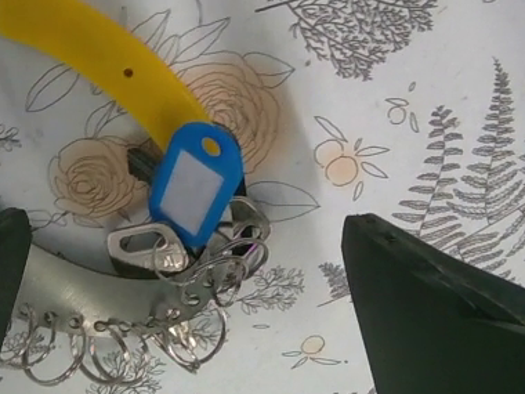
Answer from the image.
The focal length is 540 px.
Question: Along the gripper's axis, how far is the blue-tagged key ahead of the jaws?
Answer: 1.0 centimeters.

